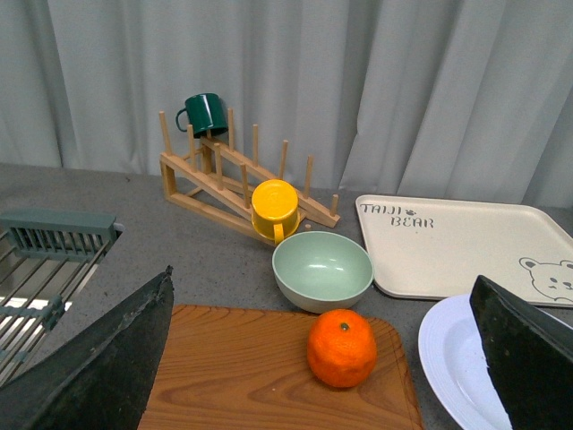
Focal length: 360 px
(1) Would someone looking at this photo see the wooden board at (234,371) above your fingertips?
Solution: no
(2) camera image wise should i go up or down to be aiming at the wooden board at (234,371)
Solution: down
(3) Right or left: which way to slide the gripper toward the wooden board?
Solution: left
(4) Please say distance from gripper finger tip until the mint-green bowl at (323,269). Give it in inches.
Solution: 17.2
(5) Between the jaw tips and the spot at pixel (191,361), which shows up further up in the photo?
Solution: the jaw tips
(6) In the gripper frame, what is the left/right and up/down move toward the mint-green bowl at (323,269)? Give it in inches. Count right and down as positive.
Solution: 1.8, 10.3
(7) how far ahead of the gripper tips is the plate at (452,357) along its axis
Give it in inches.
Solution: 7.9
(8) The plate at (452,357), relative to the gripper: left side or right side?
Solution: right
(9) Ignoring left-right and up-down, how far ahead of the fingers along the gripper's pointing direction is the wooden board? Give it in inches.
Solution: 7.0
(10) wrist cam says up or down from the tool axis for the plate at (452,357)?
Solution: down
